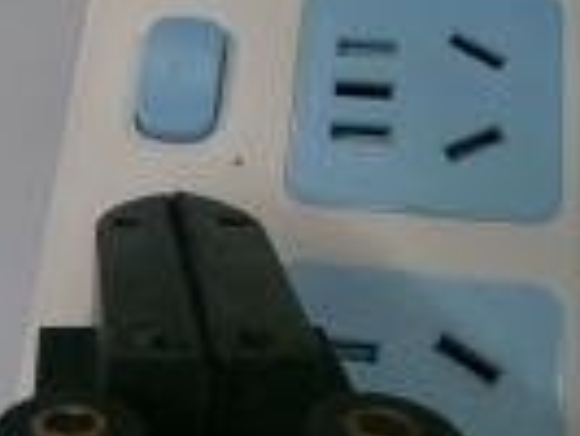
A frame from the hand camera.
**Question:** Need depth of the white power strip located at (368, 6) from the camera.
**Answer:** Looks like 5.4 in.

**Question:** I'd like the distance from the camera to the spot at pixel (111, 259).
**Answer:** Around 3.5 in.

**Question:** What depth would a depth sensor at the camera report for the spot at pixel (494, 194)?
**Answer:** Approximately 5.0 in.

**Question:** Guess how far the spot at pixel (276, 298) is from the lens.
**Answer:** I'd estimate 3.3 in.

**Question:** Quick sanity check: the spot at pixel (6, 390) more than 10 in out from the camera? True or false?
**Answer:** false

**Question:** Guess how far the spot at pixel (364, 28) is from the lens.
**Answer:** Its depth is about 5.4 in.

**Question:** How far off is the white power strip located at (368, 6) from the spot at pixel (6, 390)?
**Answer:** My estimate is 3.1 in.

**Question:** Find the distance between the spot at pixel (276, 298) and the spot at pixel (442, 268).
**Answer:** It comes to 1.8 in.

